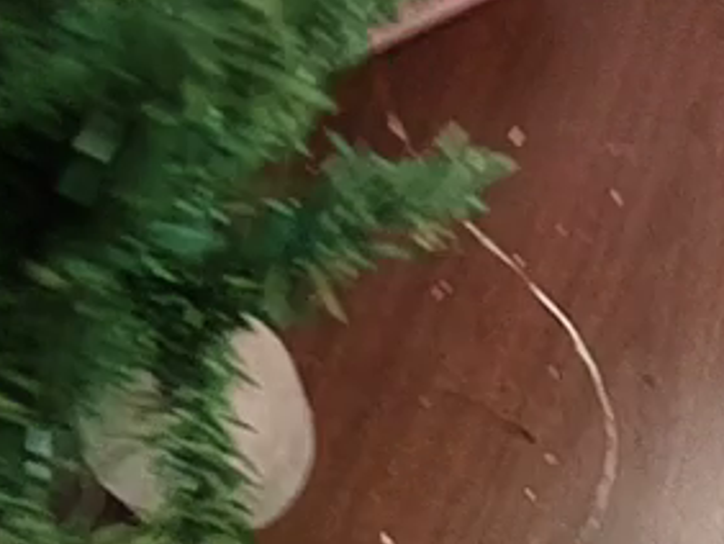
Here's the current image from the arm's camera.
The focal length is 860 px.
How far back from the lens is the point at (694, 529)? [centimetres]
Around 34.8 cm.

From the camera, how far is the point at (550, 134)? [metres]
It's about 0.459 m away.

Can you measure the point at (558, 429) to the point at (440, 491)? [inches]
2.3 in

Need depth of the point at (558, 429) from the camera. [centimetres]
About 37.8 cm.

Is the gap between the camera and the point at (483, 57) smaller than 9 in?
No.

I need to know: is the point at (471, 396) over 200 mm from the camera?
Yes.

